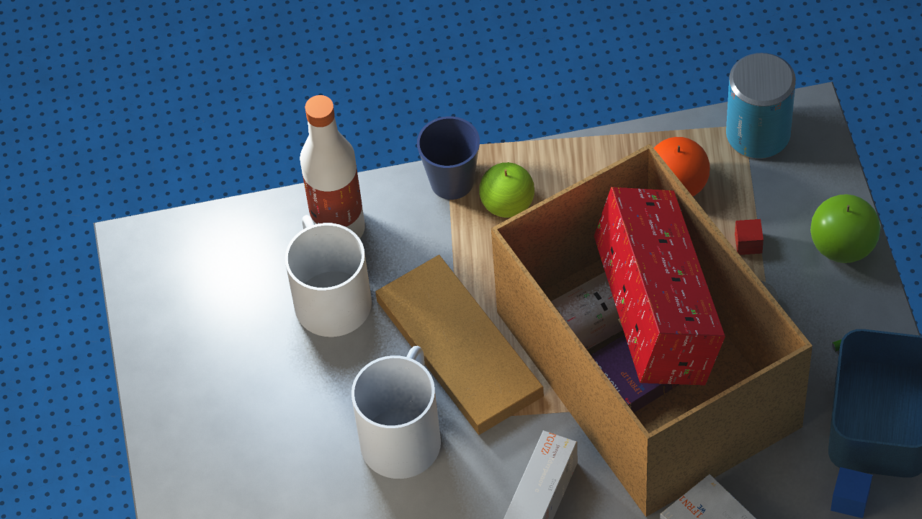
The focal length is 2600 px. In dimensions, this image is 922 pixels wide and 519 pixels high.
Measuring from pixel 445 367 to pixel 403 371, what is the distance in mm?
84

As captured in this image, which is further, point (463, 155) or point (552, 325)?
point (463, 155)

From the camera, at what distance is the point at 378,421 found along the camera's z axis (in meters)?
2.82

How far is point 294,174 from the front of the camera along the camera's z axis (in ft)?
12.85

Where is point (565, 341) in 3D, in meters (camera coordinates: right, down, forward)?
(0.108, 0.085, 2.694)

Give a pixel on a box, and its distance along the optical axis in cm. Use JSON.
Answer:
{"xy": [658, 287], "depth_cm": 265.5}

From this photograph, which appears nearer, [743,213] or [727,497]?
[727,497]

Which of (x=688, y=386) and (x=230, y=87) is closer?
(x=688, y=386)

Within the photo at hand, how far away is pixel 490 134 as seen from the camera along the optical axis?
3.94m

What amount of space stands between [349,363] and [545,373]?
8.55 inches

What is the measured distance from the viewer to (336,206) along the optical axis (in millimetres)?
2873

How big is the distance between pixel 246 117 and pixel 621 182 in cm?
127.5

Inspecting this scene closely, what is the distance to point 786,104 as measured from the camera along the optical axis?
2.91m

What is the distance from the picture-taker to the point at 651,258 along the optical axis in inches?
105.75

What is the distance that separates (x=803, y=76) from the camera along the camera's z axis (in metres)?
3.97

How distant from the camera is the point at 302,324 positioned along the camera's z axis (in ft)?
9.47

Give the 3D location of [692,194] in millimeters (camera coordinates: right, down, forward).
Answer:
(260, -73, 2926)

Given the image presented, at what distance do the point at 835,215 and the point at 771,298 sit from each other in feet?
0.70
